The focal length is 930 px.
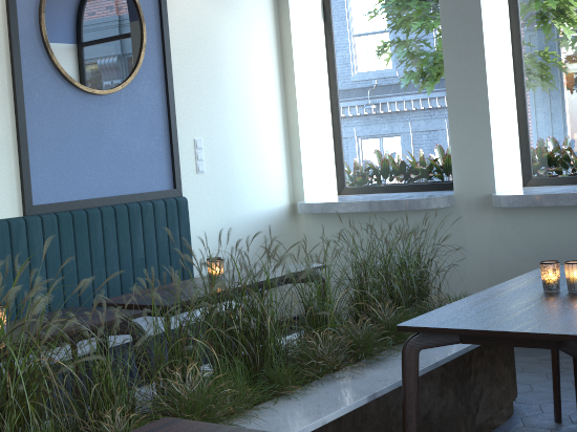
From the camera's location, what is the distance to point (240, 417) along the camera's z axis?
3278 mm

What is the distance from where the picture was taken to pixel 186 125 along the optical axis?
21.0 feet

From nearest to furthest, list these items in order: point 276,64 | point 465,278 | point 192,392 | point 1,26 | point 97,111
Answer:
point 192,392, point 1,26, point 97,111, point 465,278, point 276,64

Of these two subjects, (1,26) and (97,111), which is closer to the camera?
(1,26)

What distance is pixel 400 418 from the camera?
3.74 m

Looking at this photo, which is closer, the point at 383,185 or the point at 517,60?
the point at 517,60

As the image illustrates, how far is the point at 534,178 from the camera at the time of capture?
669 cm

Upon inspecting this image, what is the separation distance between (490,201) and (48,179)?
2951 millimetres

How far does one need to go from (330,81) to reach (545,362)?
304 cm

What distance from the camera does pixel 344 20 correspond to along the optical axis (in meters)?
7.52

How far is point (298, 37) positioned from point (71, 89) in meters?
2.30

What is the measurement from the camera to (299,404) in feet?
11.3

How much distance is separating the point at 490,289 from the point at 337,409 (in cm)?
94

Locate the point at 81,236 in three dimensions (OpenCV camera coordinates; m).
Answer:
(-1.23, 0.12, 5.55)

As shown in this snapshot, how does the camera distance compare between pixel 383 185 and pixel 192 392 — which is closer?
pixel 192 392

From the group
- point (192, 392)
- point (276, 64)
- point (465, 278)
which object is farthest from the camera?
point (276, 64)

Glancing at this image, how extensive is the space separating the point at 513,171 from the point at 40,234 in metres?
3.31

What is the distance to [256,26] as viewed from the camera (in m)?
7.06

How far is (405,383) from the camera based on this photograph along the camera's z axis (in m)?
3.31

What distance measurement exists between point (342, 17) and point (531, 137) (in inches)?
74.2

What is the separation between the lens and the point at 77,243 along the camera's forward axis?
5523 millimetres

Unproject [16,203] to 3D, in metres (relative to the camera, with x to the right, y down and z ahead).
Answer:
(-1.54, -0.07, 5.27)

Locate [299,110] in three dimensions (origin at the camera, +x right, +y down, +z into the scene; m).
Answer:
(0.09, -0.83, 7.30)
